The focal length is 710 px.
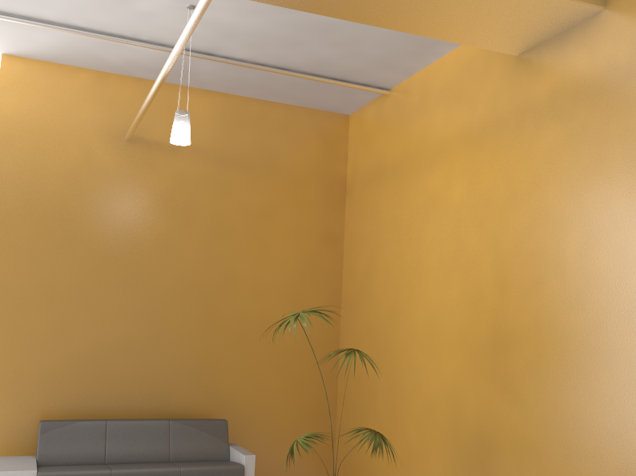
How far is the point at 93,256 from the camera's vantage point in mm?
7698

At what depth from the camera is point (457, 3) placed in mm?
4961

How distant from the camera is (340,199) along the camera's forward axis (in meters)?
8.88

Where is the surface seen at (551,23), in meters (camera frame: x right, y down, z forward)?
(1.74, -1.60, 5.23)

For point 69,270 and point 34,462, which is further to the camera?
point 69,270

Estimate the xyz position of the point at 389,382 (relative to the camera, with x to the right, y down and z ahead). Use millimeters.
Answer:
(748, 1512, 7400)

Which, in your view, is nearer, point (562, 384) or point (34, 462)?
point (562, 384)

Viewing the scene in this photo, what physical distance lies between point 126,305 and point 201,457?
1.81 meters

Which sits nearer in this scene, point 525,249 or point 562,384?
point 562,384

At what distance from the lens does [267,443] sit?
8201 mm

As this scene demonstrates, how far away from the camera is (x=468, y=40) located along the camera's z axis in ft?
18.3

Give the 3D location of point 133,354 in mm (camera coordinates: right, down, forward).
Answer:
(-1995, 1256, 7743)

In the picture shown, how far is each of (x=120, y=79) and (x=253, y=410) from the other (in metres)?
4.03

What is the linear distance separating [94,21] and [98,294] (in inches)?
111

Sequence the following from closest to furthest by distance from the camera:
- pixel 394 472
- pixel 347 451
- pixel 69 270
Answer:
pixel 394 472, pixel 69 270, pixel 347 451

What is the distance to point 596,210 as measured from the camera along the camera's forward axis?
16.0 feet

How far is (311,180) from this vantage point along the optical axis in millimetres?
8752

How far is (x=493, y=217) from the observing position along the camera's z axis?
19.6ft

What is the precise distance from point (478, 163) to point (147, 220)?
3.76m

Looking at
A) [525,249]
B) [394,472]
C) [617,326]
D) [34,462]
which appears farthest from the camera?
[394,472]

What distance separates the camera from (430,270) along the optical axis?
22.5ft

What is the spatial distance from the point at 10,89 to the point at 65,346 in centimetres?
276

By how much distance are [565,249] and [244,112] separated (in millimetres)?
4604
